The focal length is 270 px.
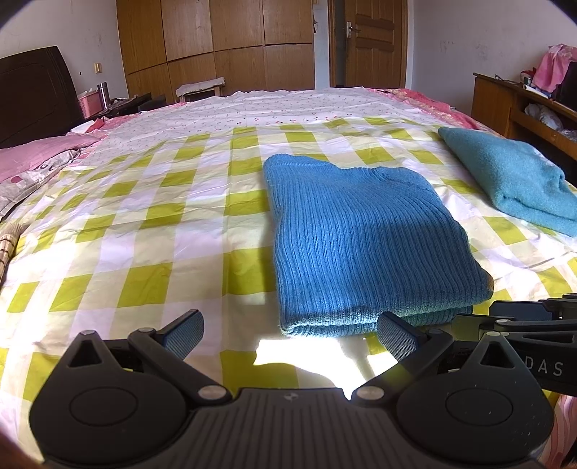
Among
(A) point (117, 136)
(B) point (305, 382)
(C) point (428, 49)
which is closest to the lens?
(B) point (305, 382)

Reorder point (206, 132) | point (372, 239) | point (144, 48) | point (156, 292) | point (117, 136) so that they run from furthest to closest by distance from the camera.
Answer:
point (144, 48), point (117, 136), point (206, 132), point (156, 292), point (372, 239)

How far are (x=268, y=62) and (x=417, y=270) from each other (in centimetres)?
234.9

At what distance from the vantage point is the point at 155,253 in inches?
10.79

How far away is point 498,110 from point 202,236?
65.24 inches

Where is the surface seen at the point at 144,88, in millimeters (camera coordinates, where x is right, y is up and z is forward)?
(-1308, 1455, 1834)

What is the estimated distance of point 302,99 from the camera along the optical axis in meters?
0.873

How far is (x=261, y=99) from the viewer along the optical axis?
0.940m

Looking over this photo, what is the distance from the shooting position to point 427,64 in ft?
6.931

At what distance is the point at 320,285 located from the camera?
7.45 inches

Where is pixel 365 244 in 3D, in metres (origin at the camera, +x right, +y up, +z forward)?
(0.059, 0.005, 0.208)

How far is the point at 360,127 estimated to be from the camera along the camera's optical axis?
569 mm

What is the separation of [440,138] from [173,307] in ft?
2.069

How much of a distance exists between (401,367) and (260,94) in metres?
1.231

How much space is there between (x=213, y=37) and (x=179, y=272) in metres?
2.326

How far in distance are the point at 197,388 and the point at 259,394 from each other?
0.055 ft

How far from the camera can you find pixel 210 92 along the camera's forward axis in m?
1.753

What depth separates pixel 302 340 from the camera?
195mm

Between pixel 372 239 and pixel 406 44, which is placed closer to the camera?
pixel 372 239

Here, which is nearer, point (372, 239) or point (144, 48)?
point (372, 239)

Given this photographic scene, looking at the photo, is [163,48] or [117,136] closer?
[117,136]

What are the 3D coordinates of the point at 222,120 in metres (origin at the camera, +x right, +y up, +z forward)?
(-0.197, 0.377, 0.701)

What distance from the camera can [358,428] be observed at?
48 mm
